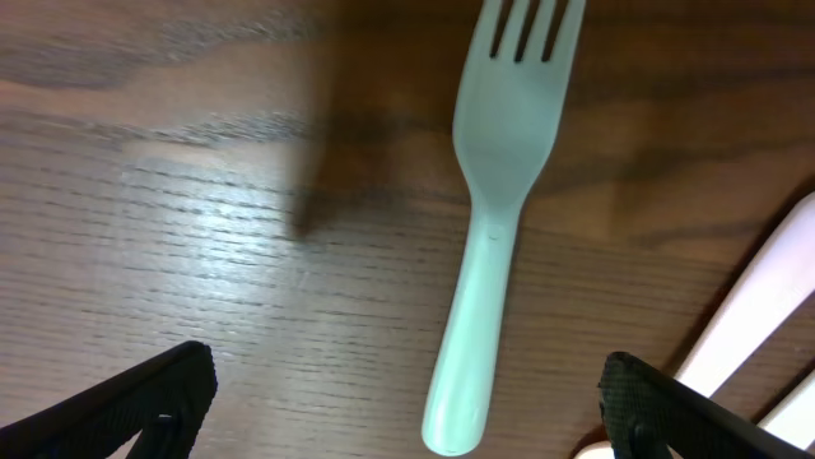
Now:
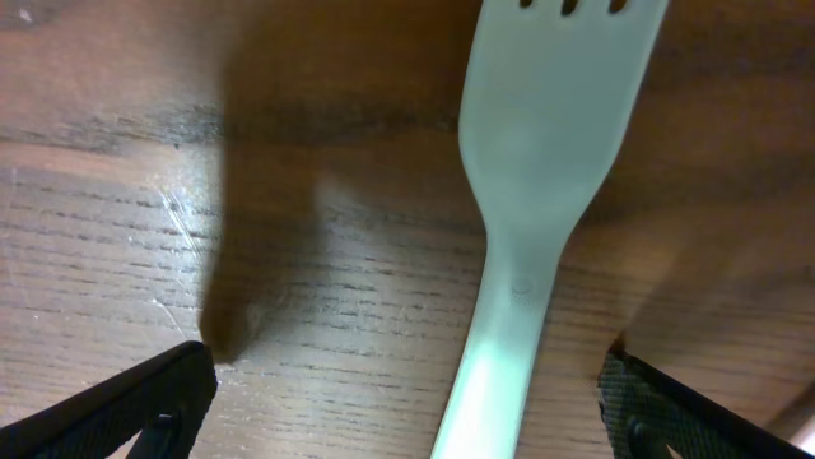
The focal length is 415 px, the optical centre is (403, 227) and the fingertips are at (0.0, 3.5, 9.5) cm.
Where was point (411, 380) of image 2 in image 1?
[416, 322]
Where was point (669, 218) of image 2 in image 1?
[590, 192]
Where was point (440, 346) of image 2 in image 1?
[437, 292]
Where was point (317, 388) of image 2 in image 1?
[343, 331]
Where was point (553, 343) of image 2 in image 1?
[521, 288]
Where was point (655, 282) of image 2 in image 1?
[584, 238]
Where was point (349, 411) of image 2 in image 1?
[367, 351]
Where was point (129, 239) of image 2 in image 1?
[217, 210]
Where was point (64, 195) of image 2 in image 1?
[173, 178]
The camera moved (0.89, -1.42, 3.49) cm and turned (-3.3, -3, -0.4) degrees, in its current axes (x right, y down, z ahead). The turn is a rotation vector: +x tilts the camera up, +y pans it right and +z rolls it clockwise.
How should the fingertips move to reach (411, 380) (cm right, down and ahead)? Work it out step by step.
In image 1: (416, 322)
Lens distortion: small
Corrected for the turn = (416, 322) rotated by (3.3, 3, 0.4) degrees = (437, 298)
Disparity in y = 298 - 380 = -82 px
Pixels from centre = 298 - 227 = 71 px
Depth = (focal length * move down - pixels from centre * move ahead) / disparity = (415 * (-1.42) - 71 * 3.49) / (-82) = (-589.3 - 247.79) / (-82) = -837.09 / (-82) = 10.2 cm
Right of the camera = (x - centre x) * depth / focal length = (411 - 403) * 10.2 / 415 = 0.2 cm
Down from the camera = (y - centre y) * depth / focal length = (380 - 227) * 10.2 / 415 = 3.8 cm
From the fingertips = (right, down, depth) - fingertips = (0.2, 3.8, 10.2) - (0.0, 3.5, 9.5) = (0.2, 0.3, 0.7) cm
Between the fingers? maybe
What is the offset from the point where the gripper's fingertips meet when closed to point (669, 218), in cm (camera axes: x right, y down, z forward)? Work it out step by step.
In image 1: (590, 192)
Lens distortion: small
Corrected for the turn = (590, 192) rotated by (3.3, 3, 0.4) degrees = (618, 168)
Disparity in x = 618 - 669 = -51 px
Pixels from centre = 618 - 403 = 215 px
Depth = (focal length * move right - pixels from centre * move ahead) / disparity = (415 * 0.89 - 215 * 3.49) / (-51) = (369.35 - 750.35) / (-51) = -381 / (-51) = 7.5 cm
Right of the camera = (x - centre x) * depth / focal length = (669 - 403) * 7.5 / 415 = 4.8 cm
Down from the camera = (y - centre y) * depth / focal length = (218 - 227) * 7.5 / 415 = -0.2 cm
From the fingertips = (right, down, depth) - fingertips = (4.8, -0.2, 7.5) - (0.0, 3.5, 9.5) = (4.8, -3.7, -2.0) cm
Between the fingers? no
